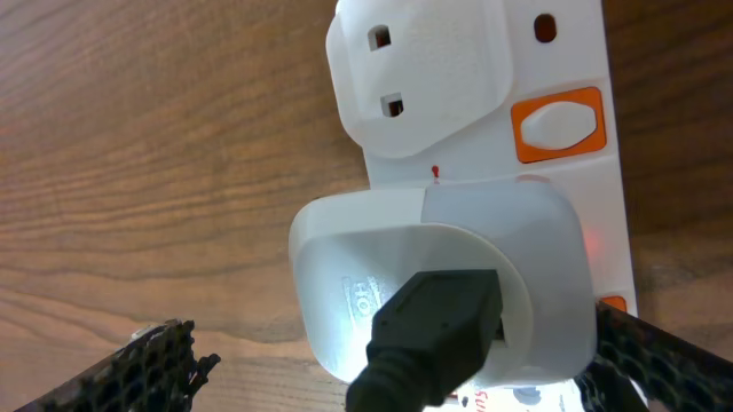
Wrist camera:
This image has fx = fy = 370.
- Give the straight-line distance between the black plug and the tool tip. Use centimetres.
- I estimate 4.9 cm.
